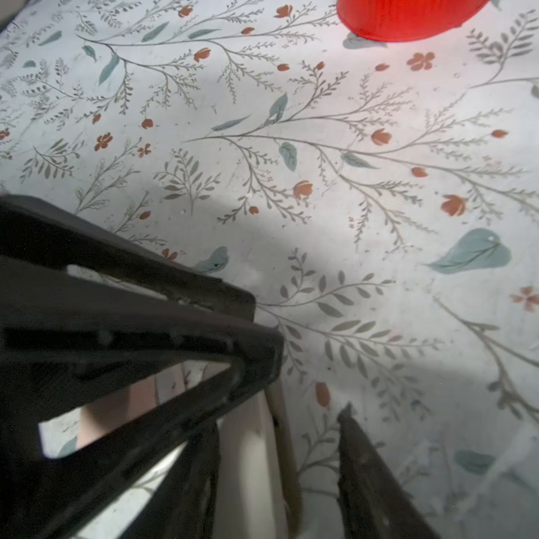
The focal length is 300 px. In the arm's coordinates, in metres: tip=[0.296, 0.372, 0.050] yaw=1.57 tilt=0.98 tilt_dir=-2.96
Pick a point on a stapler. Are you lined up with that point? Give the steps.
Stapler: pixel (246, 466)
Where the gripper would land if lowered straight down: (299, 433)
Gap right in the image ≈ -0.012 m
Gap up in the image ≈ -0.009 m
Image right, in the arm's axes = (cos(yaw), sin(yaw)) = (cos(1.57), sin(1.57)) = (0.001, 1.000)
Image up, in the arm's axes = (-sin(yaw), cos(yaw)) = (-1.000, 0.001)
Move = gap right × image right + gap up × image up = -0.012 × (0.001, 1.000) + (-0.009) × (-1.000, 0.001) = (0.009, -0.012) m
Target = tip + move = (0.296, 0.372) + (0.009, -0.012) = (0.305, 0.360) m
Distance to move = √(0.009² + (-0.012)²) = 0.015 m
Lined up (within 0.02 m)? 0.015 < 0.02, so yes
